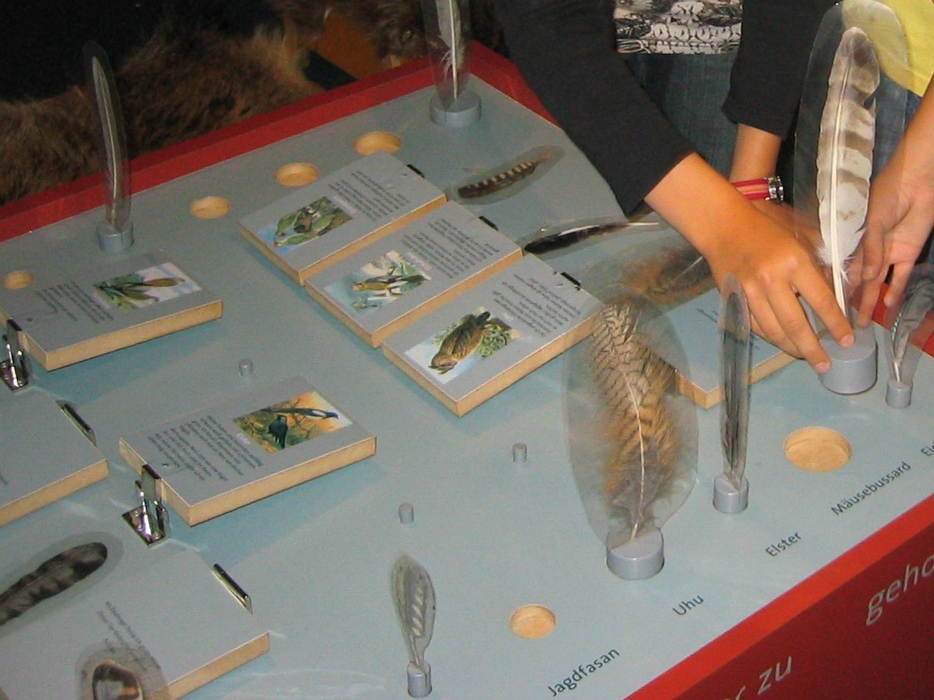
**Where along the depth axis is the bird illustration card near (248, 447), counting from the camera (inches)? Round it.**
67 in.

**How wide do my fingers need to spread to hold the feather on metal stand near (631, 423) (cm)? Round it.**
10 cm.

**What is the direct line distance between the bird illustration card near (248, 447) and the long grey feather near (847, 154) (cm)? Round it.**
55 cm.

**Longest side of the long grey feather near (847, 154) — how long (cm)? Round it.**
23 cm.

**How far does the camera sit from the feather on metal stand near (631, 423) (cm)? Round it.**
159 cm.

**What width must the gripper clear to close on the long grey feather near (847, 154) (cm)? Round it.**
4 cm.

